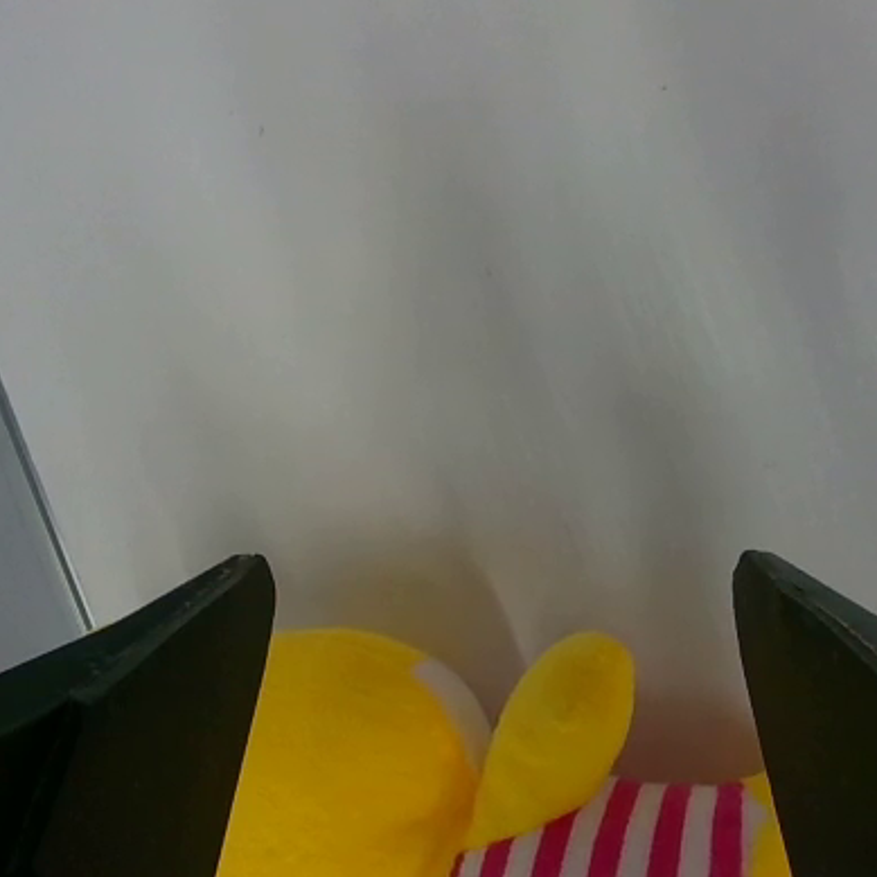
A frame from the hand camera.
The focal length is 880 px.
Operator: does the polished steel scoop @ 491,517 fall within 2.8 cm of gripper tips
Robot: not in view
